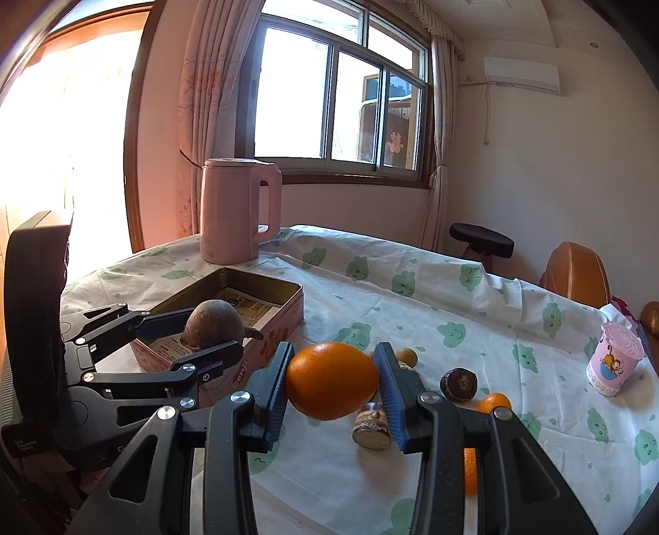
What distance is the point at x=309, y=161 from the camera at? 1.395m, roughly.
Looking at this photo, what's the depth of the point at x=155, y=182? Roughly 0.842m.
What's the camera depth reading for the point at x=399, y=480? Estimated at 0.150m.
